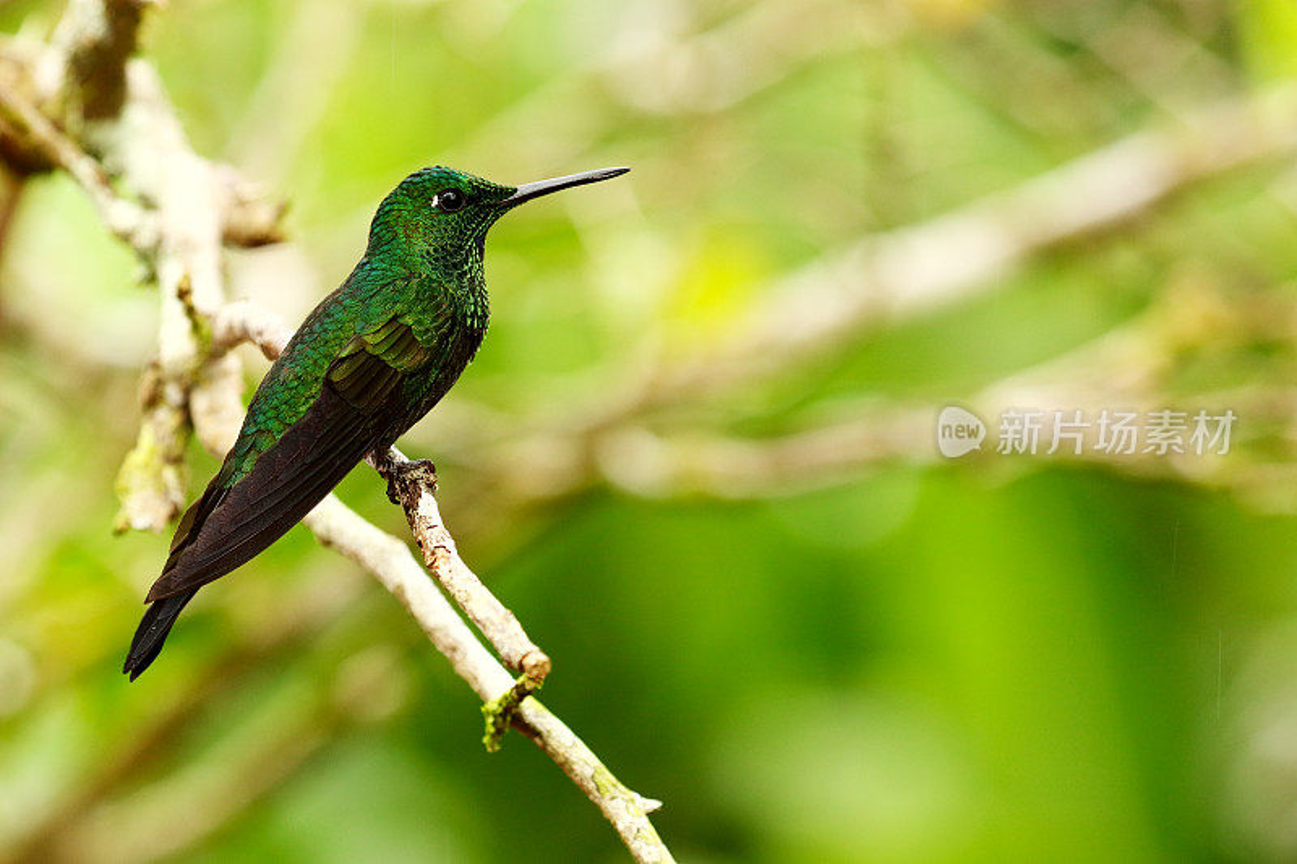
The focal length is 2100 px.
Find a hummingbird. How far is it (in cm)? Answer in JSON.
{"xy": [346, 380], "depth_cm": 35.8}
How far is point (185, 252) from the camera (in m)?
0.429
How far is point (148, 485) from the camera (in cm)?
39.5
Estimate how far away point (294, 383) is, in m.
0.365
